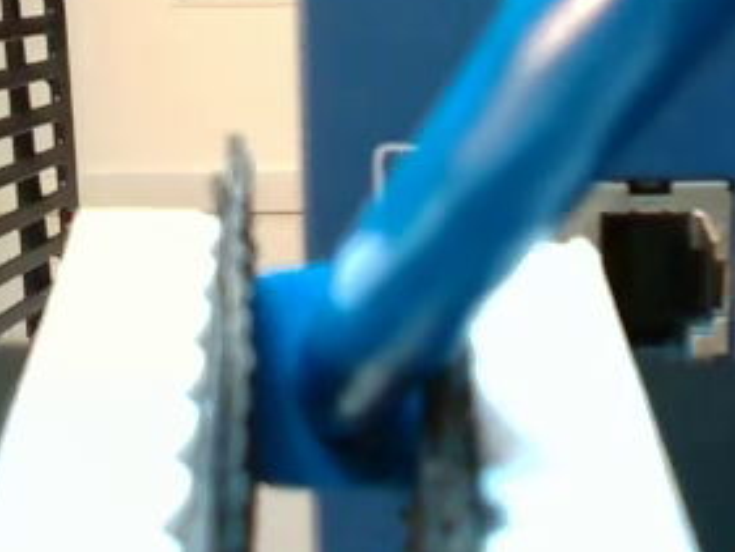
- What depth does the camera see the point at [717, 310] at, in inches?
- 5.0 in
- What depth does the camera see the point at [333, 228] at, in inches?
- 5.2 in
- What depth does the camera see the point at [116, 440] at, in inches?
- 3.4 in
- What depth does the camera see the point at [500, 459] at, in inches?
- 3.4 in
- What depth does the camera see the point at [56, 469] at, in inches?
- 3.3 in
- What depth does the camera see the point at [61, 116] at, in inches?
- 21.1 in
